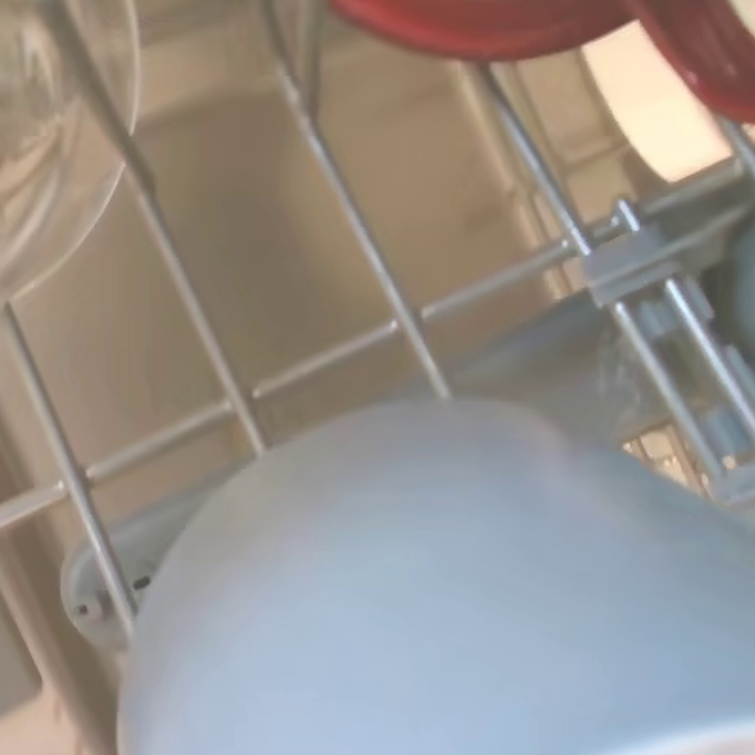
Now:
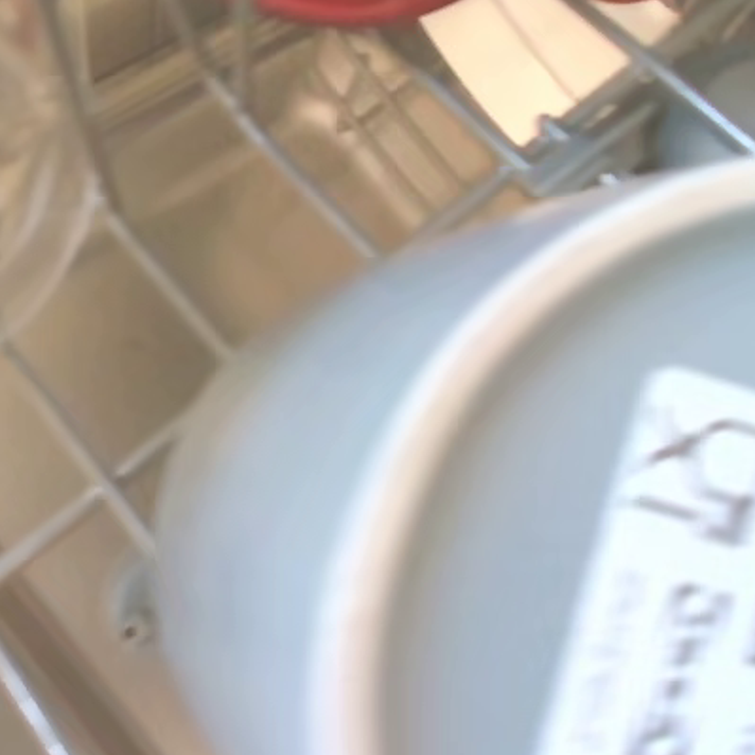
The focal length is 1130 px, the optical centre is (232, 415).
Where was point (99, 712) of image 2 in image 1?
[59, 595]
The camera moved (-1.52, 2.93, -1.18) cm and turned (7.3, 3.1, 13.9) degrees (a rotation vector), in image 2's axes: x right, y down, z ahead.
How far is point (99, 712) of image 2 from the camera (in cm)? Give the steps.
Same point in image 1: (59, 595)
Lens distortion: small
Corrected for the turn = (59, 595) rotated by (-7.3, -3.1, -13.9) degrees = (58, 793)
Shift in y = 793 − 712 = 81 px
Pixels from centre = 793 − 415 = 378 px
Depth = (focal length × move down − pixels from centre × move ahead) ÷ shift = (1130 × 2.93 − 378 × (-1.18)) ÷ 81 = (3310.9 − (-446.04)) ÷ 81 = 3756.94 ÷ 81 = 46.4 cm
